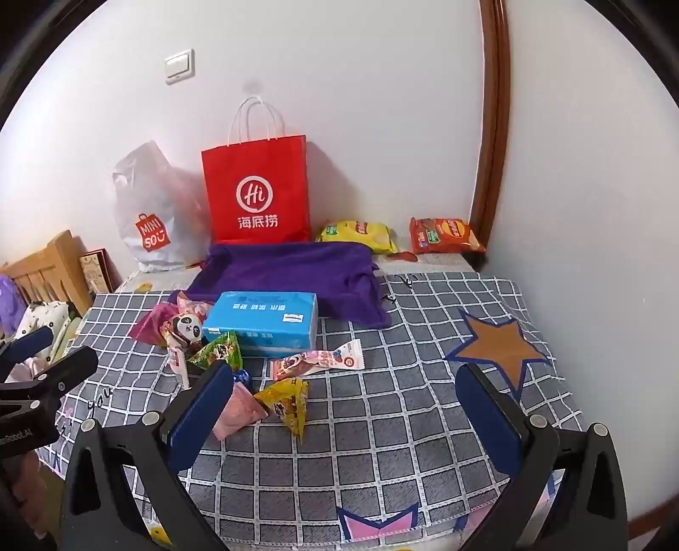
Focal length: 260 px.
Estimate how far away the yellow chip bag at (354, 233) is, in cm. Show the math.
True size: about 16.4 cm
Edges: (325, 227), (392, 241)
Size in the image = sqrt((392 - 325)^2 + (241 - 227)^2) = 68 px
Distance from the camera = focal length * true size / size in the image = 260 * 16.4 / 68 = 62.7 cm
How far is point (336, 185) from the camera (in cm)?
62.7
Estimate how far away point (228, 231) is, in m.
0.57
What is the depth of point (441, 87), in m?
0.47
